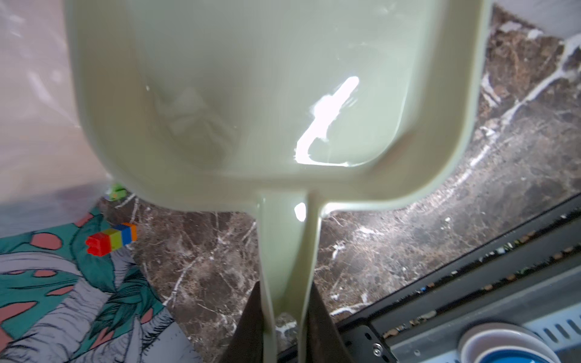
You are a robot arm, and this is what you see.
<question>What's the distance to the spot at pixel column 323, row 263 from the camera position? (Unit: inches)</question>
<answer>12 inches.</answer>
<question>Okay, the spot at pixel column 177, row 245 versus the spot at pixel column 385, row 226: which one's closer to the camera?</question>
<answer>The spot at pixel column 385, row 226.</answer>
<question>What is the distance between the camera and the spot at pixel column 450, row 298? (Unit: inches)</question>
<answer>10 inches.</answer>
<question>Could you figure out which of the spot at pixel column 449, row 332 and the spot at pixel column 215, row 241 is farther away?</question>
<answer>The spot at pixel column 215, row 241.</answer>
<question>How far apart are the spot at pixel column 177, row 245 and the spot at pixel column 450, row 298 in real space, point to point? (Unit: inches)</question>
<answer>17 inches.</answer>
